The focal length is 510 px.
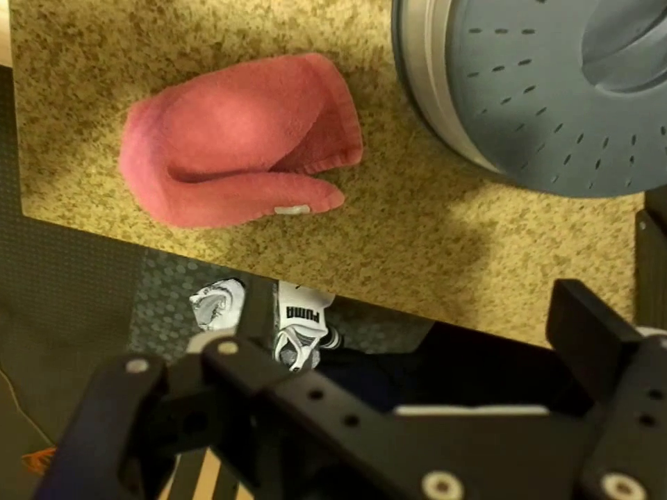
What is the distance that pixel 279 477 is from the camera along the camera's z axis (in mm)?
99

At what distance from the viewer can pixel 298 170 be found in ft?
1.385

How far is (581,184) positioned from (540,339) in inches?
9.70

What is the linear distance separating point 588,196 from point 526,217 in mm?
107

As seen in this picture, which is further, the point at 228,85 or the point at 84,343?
the point at 84,343

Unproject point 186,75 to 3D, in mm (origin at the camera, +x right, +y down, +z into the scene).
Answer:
(-112, -133, 386)

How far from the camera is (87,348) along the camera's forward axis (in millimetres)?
1853

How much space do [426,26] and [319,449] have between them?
0.983 ft

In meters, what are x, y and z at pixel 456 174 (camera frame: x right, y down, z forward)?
(0.103, -0.063, 0.429)

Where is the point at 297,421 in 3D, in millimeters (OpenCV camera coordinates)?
(-6, 29, 85)

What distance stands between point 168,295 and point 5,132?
3.187ft

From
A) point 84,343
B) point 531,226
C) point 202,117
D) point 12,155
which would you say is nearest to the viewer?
point 202,117

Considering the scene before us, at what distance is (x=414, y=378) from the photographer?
0.823 metres

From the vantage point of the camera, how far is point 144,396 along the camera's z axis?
0.097 meters

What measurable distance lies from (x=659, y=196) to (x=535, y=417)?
384 millimetres

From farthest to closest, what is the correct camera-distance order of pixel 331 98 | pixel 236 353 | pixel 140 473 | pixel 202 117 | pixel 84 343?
pixel 84 343 → pixel 331 98 → pixel 202 117 → pixel 236 353 → pixel 140 473

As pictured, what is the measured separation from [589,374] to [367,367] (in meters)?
0.665

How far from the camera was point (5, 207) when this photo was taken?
1.509 metres

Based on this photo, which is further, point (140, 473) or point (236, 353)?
point (236, 353)

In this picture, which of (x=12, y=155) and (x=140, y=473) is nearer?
(x=140, y=473)

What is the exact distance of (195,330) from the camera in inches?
31.24

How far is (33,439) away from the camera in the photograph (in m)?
2.178

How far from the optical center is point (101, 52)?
378 mm
